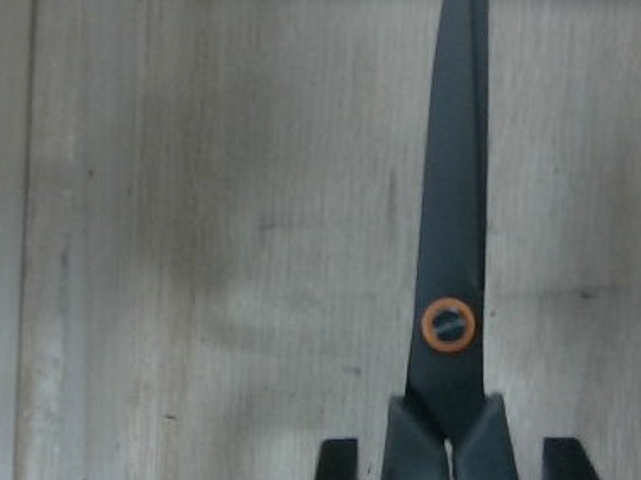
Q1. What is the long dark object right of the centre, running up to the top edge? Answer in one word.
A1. Scissors

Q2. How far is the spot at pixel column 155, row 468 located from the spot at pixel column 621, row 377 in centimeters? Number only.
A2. 12.3

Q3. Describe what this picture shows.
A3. A pair of closed scissors with dark blades and an orange ring around the pivot screw lies on a pale, wood-like surface, with dark gripper tips at the bottom edge.

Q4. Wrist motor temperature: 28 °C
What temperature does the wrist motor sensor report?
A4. 28 °C

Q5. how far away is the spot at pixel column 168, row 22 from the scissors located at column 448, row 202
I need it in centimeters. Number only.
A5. 9.4

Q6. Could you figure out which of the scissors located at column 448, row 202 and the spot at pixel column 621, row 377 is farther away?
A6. spot at pixel column 621, row 377

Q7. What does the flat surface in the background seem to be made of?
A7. Wood, by its look

